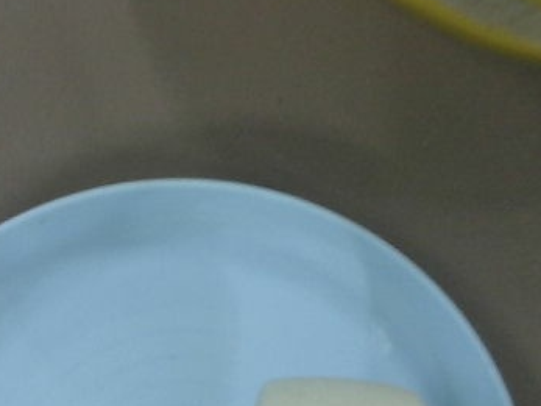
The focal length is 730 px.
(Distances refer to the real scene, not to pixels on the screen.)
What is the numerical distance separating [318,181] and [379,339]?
0.165ft

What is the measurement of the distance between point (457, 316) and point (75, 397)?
0.11m

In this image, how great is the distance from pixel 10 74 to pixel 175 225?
0.07m

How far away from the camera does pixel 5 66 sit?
215mm

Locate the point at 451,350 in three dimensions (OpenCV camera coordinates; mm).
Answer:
(51, 41, 206)

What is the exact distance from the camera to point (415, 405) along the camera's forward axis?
14.1 cm

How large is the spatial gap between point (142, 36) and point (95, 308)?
0.08 metres

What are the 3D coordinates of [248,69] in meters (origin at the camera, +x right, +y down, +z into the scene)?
(-0.007, -0.041, 0.222)

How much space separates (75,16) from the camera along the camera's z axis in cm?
21.6

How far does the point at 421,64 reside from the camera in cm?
22.7

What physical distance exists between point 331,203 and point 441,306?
0.04 meters

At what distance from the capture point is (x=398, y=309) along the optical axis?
210mm

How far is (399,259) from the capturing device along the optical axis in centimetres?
20.3

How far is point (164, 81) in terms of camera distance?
0.22 metres

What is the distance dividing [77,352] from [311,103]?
0.10m

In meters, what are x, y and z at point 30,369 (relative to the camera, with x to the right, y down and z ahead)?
(-0.070, 0.048, 0.215)

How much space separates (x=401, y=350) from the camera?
0.21 metres

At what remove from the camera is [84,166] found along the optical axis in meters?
0.22
